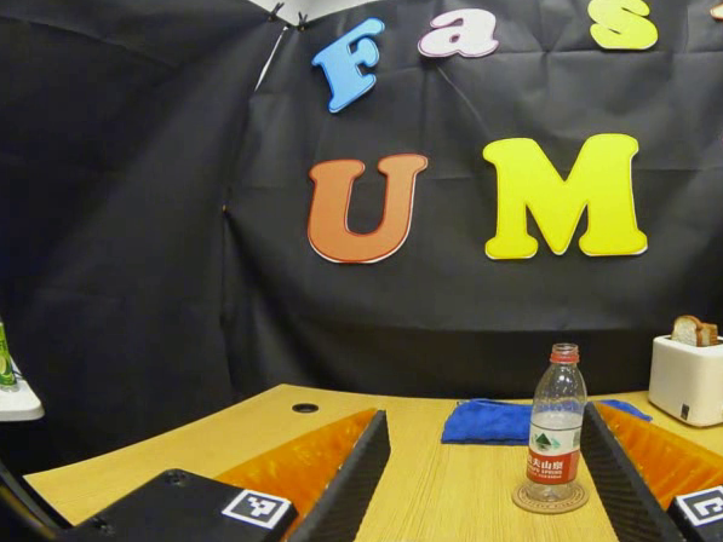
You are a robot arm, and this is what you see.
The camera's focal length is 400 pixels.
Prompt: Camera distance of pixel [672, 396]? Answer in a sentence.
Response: I'd estimate 429 mm.

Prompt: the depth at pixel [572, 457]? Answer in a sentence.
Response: It's roughly 297 mm from the lens.

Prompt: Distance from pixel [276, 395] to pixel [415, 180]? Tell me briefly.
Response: About 582 mm.

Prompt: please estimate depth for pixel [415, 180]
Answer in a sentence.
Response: It's about 783 mm away.

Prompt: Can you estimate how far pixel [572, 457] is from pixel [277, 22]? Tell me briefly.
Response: approx 1512 mm

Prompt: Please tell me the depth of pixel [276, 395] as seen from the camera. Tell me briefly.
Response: 742 mm from the camera.

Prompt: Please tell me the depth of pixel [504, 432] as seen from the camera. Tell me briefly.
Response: Depth: 487 mm.

